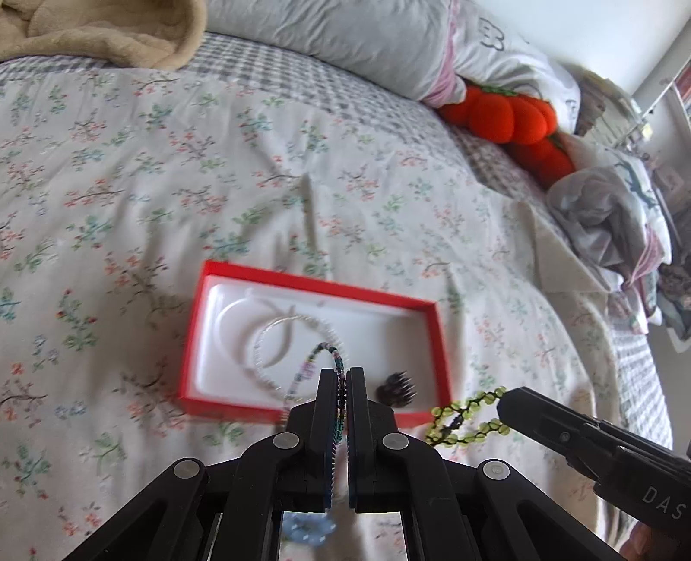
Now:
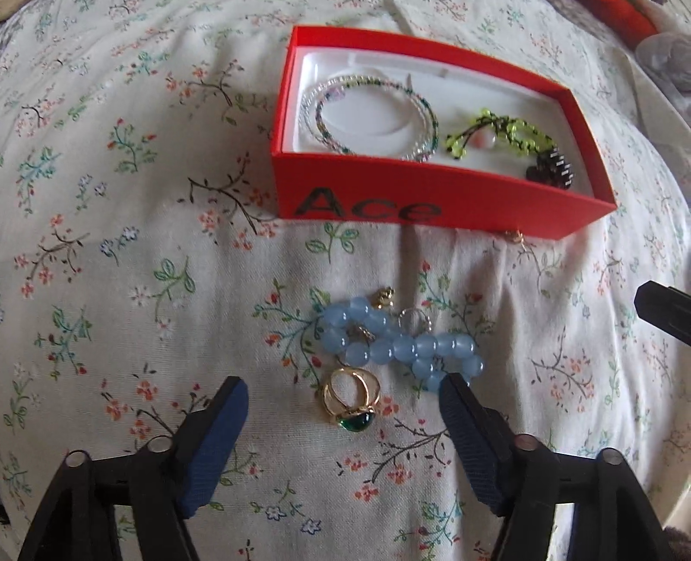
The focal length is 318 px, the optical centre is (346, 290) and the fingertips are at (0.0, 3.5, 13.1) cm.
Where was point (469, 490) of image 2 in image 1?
out of view
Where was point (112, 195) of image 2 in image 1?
[63, 366]
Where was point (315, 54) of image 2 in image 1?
[220, 284]
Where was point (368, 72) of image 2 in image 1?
[261, 303]
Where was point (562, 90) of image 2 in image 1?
[430, 305]
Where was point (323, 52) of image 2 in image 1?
[227, 283]
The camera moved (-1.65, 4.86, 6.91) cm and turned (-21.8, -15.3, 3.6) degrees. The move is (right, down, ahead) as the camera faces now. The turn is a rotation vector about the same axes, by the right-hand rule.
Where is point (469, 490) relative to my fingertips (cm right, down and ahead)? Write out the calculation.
In image 1: out of view, so can't triangulate
Depth by eye ~ 13.7 cm
Right of the camera ~ 6.6 cm
Down from the camera ~ 10.8 cm
Offset = (right, down, depth) - fingertips = (6.6, 10.8, 13.7) - (0.0, 3.5, 13.1) = (6.6, 7.3, 0.6) cm
Is that point where the fingertips would close? no
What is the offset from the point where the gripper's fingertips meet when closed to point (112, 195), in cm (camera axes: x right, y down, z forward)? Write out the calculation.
In image 1: (63, 366)
Lens distortion: too large to triangulate
Depth by eye ~ 13.8 cm
Right of the camera ~ -13.3 cm
Down from the camera ~ -5.4 cm
Offset = (right, down, depth) - fingertips = (-13.3, -5.4, 13.8) - (0.0, 3.5, 13.1) = (-13.3, -8.9, 0.7) cm
Is that point where the fingertips would close? no
